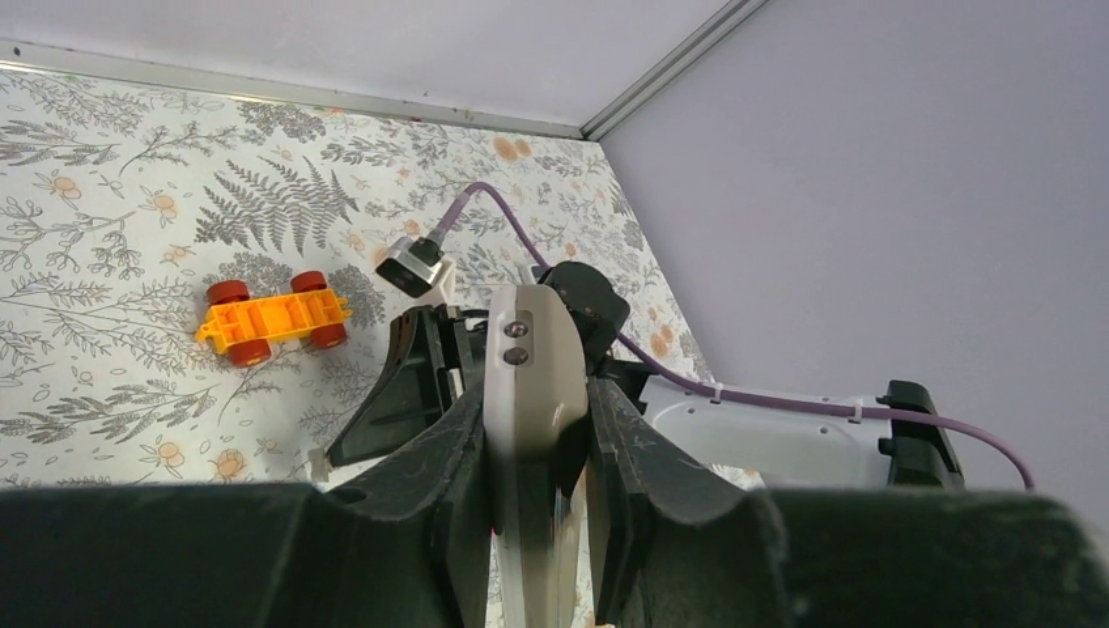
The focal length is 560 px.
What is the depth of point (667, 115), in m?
0.909
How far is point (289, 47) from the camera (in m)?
0.530
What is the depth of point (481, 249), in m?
0.658
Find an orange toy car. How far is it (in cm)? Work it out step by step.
Pixel: (247, 323)
Edge pixels: (200, 327), (349, 311)
Apparent size = √((349 − 200)² + (327 − 311)²) = 150 px
Actual size ≈ 11.1 cm
Distance from the camera = focal length × actual size / apparent size = 560 × 11.1 / 150 = 41.4 cm
